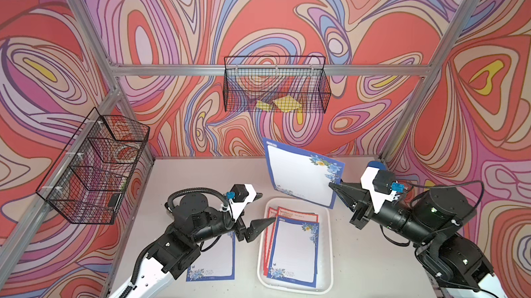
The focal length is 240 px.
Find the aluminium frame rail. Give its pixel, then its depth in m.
(116, 69), 0.890 m
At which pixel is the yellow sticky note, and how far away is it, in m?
(286, 103), 0.926 m
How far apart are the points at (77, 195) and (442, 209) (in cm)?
87.7
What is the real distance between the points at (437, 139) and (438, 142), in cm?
1.2
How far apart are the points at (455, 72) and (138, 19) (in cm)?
106.9
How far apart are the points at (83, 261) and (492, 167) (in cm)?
126.7
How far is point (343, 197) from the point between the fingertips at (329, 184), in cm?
3.9
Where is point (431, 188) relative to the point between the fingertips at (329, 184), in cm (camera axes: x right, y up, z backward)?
13.1, -0.3, 12.9
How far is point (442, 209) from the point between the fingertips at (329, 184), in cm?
20.4
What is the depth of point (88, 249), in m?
0.81
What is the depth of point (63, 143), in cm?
69.2
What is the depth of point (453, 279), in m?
0.40
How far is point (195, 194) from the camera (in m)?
0.51
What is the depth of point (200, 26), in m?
0.83
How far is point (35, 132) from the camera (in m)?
0.62
